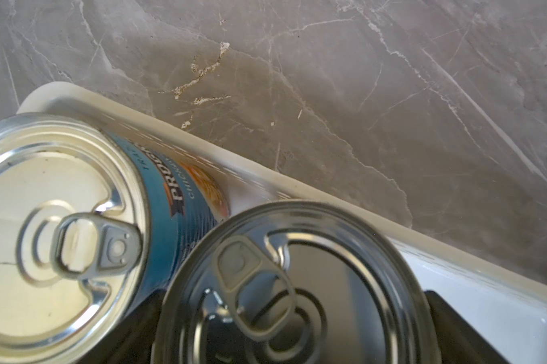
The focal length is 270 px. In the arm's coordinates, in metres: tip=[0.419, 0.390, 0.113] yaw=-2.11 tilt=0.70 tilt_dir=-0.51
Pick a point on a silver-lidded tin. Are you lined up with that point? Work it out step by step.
Silver-lidded tin: pixel (284, 304)
Where the gripper would land, going straight down: (291, 305)
Error right in the picture: about -0.002 m
Error up in the picture: about 0.005 m
Picture right, in the arm's axes = (cos(yaw), sin(yaw)) = (cos(-2.11), sin(-2.11)) = (-0.513, -0.858)
Picture up, in the arm's axes = (-sin(yaw), cos(yaw)) = (0.858, -0.513)
Move = error right * picture right + error up * picture up = -0.002 * (-0.513, -0.858) + 0.005 * (0.858, -0.513) = (0.005, -0.001) m
Goal = tip + move = (0.419, 0.390) + (0.005, -0.001) = (0.424, 0.389) m
Length of the move = sqrt(0.005^2 + (-0.001)^2) = 0.005 m
Lined up (within 0.02 m)? 0.005 < 0.02, so yes
